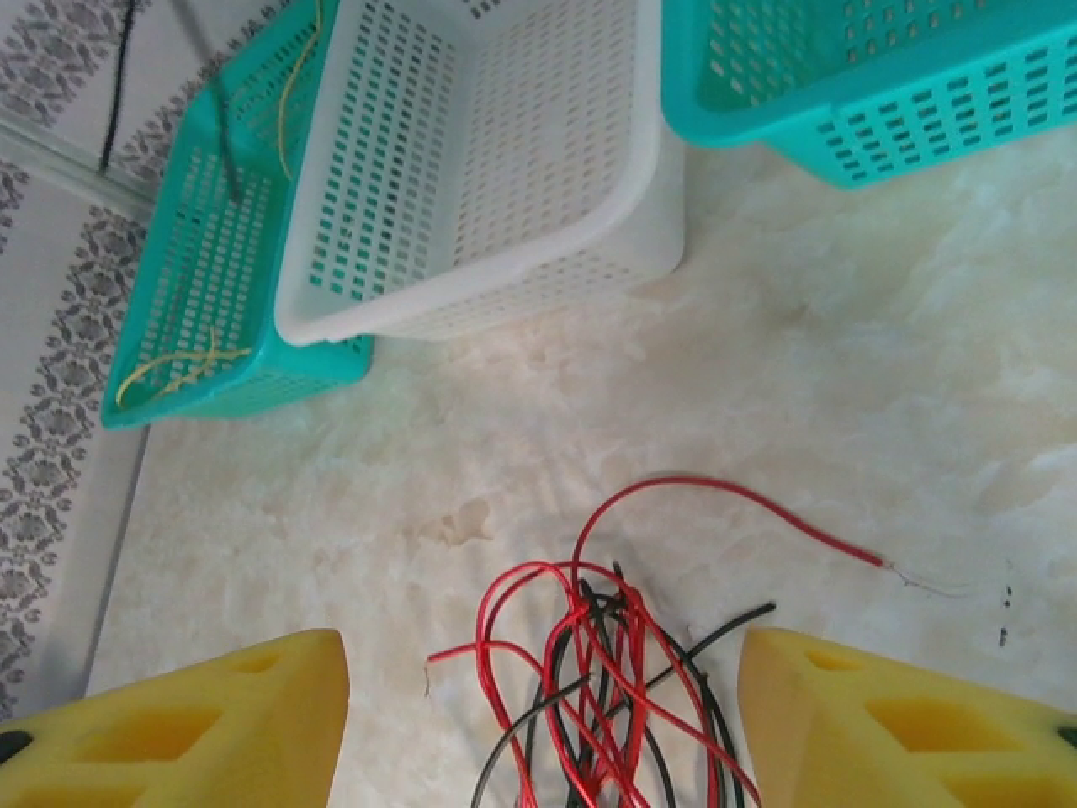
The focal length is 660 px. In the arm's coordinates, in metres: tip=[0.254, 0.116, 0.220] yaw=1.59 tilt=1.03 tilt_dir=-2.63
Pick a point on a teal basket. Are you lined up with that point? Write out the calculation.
Teal basket: at (869, 91)
Spot straight below the gripper: (892, 679)
Gap right in the picture ~ 0.050 m (as if seen from straight overhead; perspective puts the point's pixel left of the landing spot)
Gap up in the picture ~ 0.168 m
Picture right, in the arm's axes = (cos(yaw), sin(yaw)) = (cos(1.59), sin(1.59)) = (-0.019, 1.000)
Picture up, in the arm's axes = (-sin(yaw), cos(yaw)) = (-1.000, -0.019)
Move = gap right * picture right + gap up * picture up = 0.050 * (-0.019, 1.000) + 0.168 * (-1.000, -0.019) = (-0.169, 0.047) m
New position = tip + move = (0.254, 0.116) + (-0.169, 0.047) = (0.085, 0.163) m
Length of the move = sqrt((-0.169)**2 + 0.047**2) = 0.175 m
Lined up (within 0.02 m)? 0.175 >= 0.02, so no
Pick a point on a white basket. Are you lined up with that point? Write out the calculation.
White basket: at (492, 177)
Spot straight below the gripper: (892, 679)
Gap right in the picture ~ -0.194 m
Gap up in the picture ~ 0.337 m
Picture right, in the arm's axes = (cos(yaw), sin(yaw)) = (cos(1.59), sin(1.59)) = (-0.019, 1.000)
Picture up, in the arm's axes = (-sin(yaw), cos(yaw)) = (-1.000, -0.019)
Move = gap right * picture right + gap up * picture up = -0.194 * (-0.019, 1.000) + 0.337 * (-1.000, -0.019) = (-0.333, -0.200) m
New position = tip + move = (0.254, 0.116) + (-0.333, -0.200) = (-0.079, -0.084) m
Length of the move = sqrt((-0.333)**2 + (-0.200)**2) = 0.388 m
Lined up (within 0.02 m)? 0.388 >= 0.02, so no
